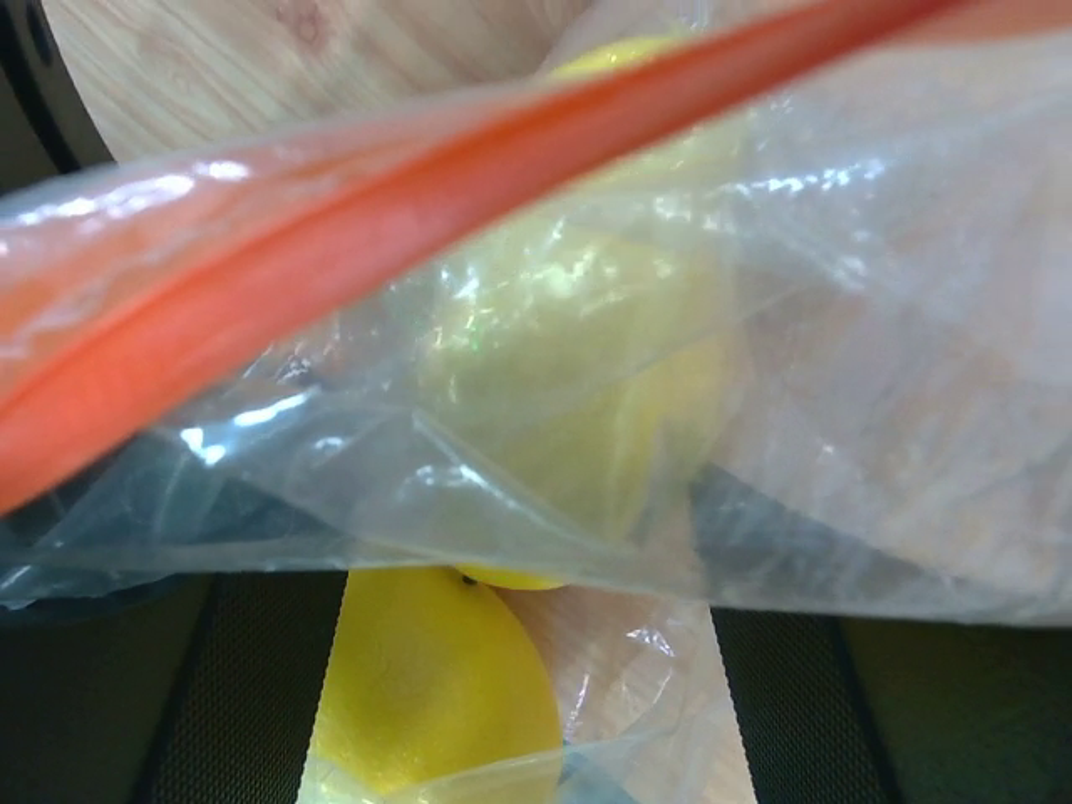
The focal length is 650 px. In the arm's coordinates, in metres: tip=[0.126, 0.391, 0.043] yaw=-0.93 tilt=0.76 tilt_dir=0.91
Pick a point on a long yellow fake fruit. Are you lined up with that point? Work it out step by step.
Long yellow fake fruit: pixel (560, 305)
Where the gripper would land if lowered vertically: (543, 467)
Offset right in the image ≈ 0.003 m
Offset up in the image ≈ 0.041 m
Image right, in the arm's axes = (cos(yaw), sin(yaw)) = (cos(-0.93), sin(-0.93)) = (0.598, -0.802)
Image up, in the arm's axes = (-sin(yaw), cos(yaw)) = (0.802, 0.598)
Move = offset right * image right + offset up * image up = 0.003 * (0.598, -0.802) + 0.041 * (0.802, 0.598) = (0.035, 0.022) m
New position = tip + move = (0.126, 0.391) + (0.035, 0.022) = (0.161, 0.413) m
Distance to move = sqrt(0.035^2 + 0.022^2) = 0.041 m
Lined up (within 0.02 m)? 0.041 >= 0.02, so no
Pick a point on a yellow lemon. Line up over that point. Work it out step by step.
Yellow lemon: pixel (438, 685)
Where the gripper would land if lowered vertically: (543, 467)
Offset right in the image ≈ -0.017 m
Offset up in the image ≈ -0.045 m
Image right, in the arm's axes = (cos(yaw), sin(yaw)) = (cos(-0.93), sin(-0.93)) = (0.598, -0.802)
Image up, in the arm's axes = (-sin(yaw), cos(yaw)) = (0.802, 0.598)
Move = offset right * image right + offset up * image up = -0.017 * (0.598, -0.802) + (-0.045) * (0.802, 0.598) = (-0.046, -0.013) m
New position = tip + move = (0.126, 0.391) + (-0.046, -0.013) = (0.080, 0.378) m
Distance to move = sqrt((-0.046)^2 + (-0.013)^2) = 0.048 m
Lined up before the move (within 0.02 m)? 0.048 >= 0.02, so no
